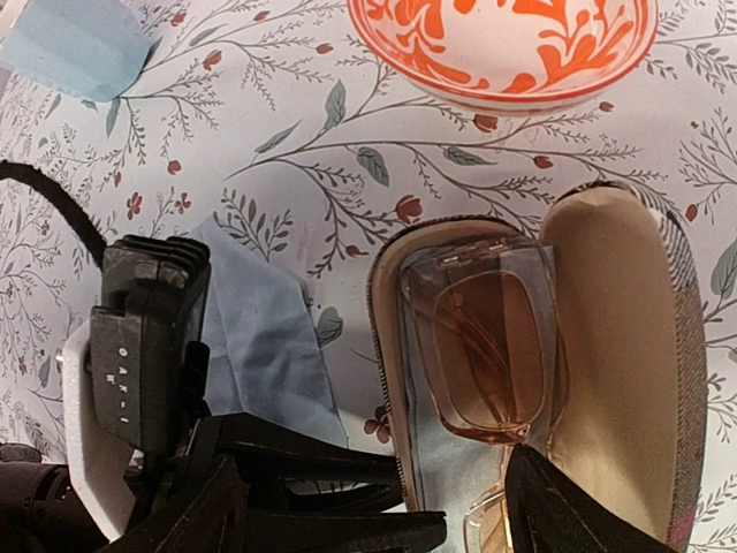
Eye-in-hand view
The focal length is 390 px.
### how much distance between gripper fingers and the blue cloth located at (267, 373)
[inches] Answer in JSON.
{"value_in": 3.8}

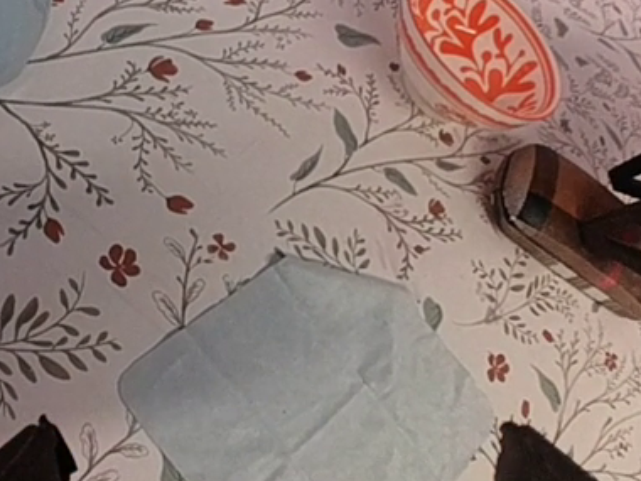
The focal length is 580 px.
### how much distance between gripper fingers and the pale blue cloth located at (321, 419)
[inches] Answer in JSON.
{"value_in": 5.8}

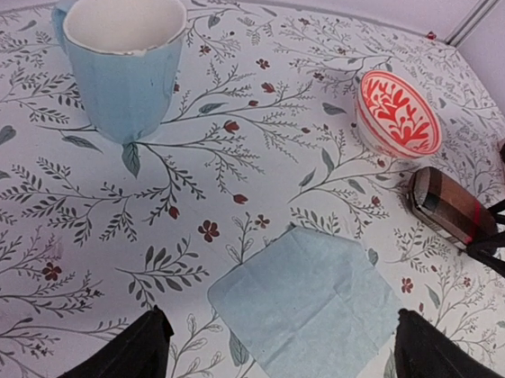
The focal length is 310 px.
### how much distance between gripper fingers and the pale blue cloth located at (311, 310)
[inches] Answer in JSON.
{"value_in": 5.9}

